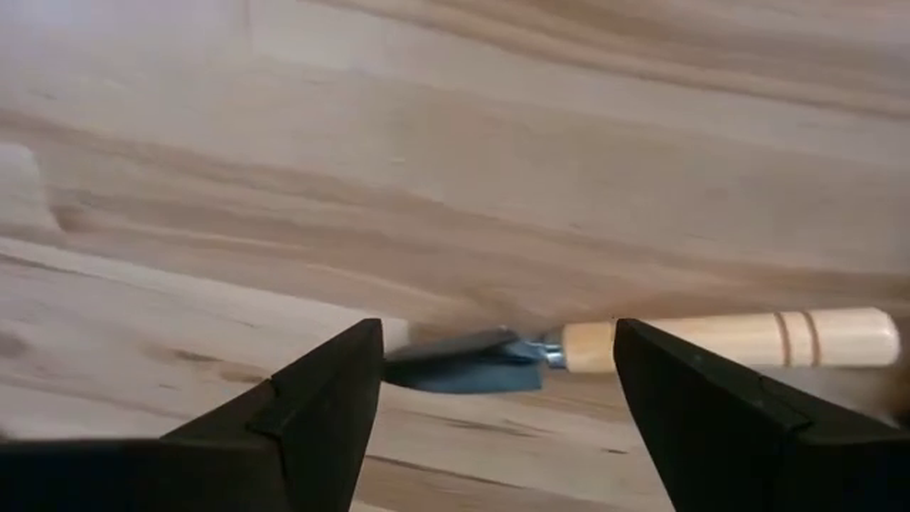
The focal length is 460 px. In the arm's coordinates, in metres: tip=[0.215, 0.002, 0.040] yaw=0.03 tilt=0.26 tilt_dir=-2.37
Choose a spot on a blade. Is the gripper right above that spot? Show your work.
Blade: at (485, 361)
Spot straight below the gripper: (526, 237)
Error right in the image ≈ -0.010 m
Error up in the image ≈ -0.046 m
Image right, in the arm's axes = (cos(yaw), sin(yaw)) = (cos(0.03), sin(0.03)) = (1.000, 0.030)
Image up, in the arm's axes = (-sin(yaw), cos(yaw)) = (-0.030, 1.000)
Move = error right · image right + error up · image up = -0.010 · (1.000, 0.030) + (-0.046) · (-0.030, 1.000) = (-0.009, -0.046) m
New position = tip + move = (0.215, 0.002) + (-0.009, -0.046) = (0.206, -0.044) m
Length of the move = √((-0.009)² + (-0.046)²) = 0.047 m
Lined up (within 0.02 m)? 0.047 ≥ 0.02, so no
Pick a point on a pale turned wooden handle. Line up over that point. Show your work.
Pale turned wooden handle: at (819, 336)
Spot straight below the gripper: (526, 237)
Error right in the image ≈ 0.092 m
Error up in the image ≈ -0.022 m
Image right, in the arm's axes = (cos(yaw), sin(yaw)) = (cos(0.03), sin(0.03)) = (1.000, 0.030)
Image up, in the arm's axes = (-sin(yaw), cos(yaw)) = (-0.030, 1.000)
Move = error right · image right + error up · image up = 0.092 · (1.000, 0.030) + (-0.022) · (-0.030, 1.000) = (0.093, -0.019) m
New position = tip + move = (0.215, 0.002) + (0.093, -0.019) = (0.308, -0.017) m
Length of the move = √(0.093² + (-0.019)²) = 0.095 m
Already lined up (within 0.02 m)? 0.095 ≥ 0.02, so no
